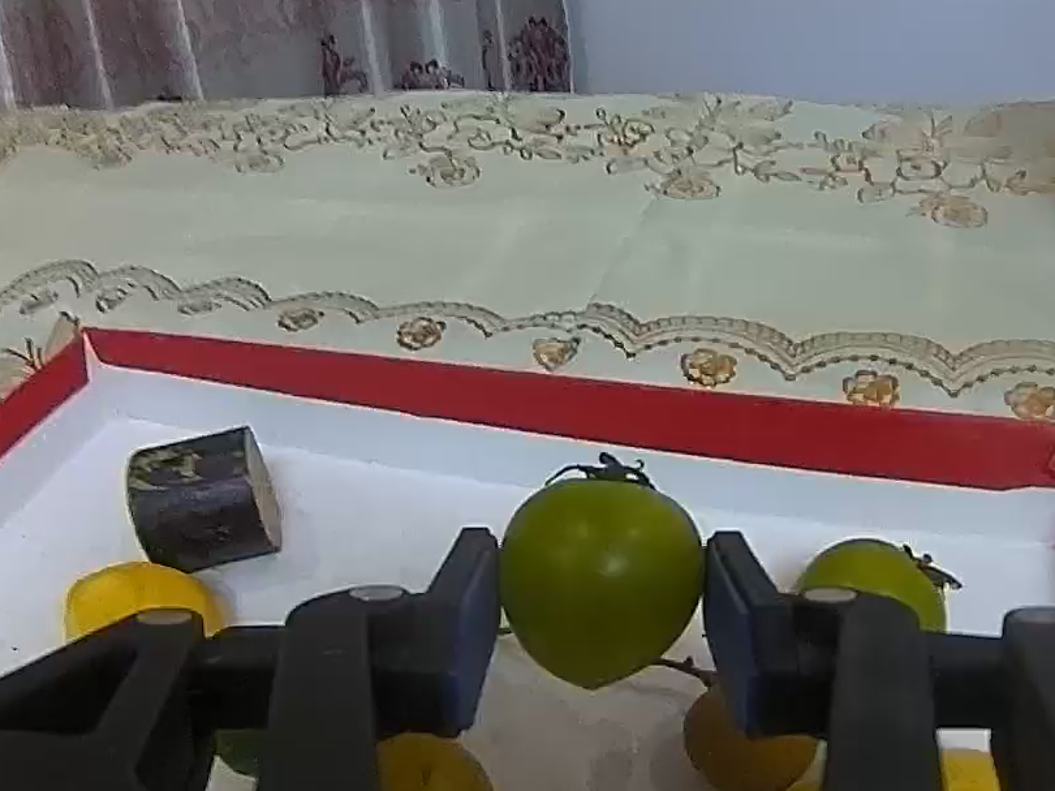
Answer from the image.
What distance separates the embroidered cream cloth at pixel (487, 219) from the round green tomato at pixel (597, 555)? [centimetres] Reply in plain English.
From the embroidered cream cloth at pixel (487, 219) to the round green tomato at pixel (597, 555) it is 30.8 cm.
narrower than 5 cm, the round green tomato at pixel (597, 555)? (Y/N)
Y
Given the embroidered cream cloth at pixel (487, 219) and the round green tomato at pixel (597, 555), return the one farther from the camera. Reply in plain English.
Measured from the camera, the farther of the embroidered cream cloth at pixel (487, 219) and the round green tomato at pixel (597, 555) is the embroidered cream cloth.
